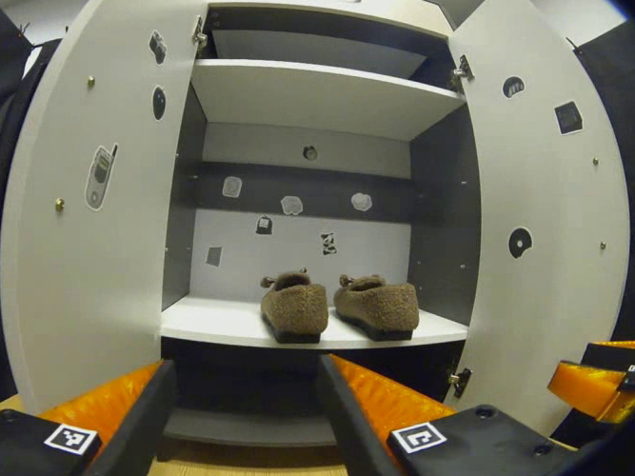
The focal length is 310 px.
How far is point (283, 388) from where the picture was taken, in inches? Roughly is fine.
approx. 23 in
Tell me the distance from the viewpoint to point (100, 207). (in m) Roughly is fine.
approx. 0.20 m
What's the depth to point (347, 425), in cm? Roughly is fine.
approx. 10 cm
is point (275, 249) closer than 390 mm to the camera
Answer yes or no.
no
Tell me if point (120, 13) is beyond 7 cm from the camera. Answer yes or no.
yes
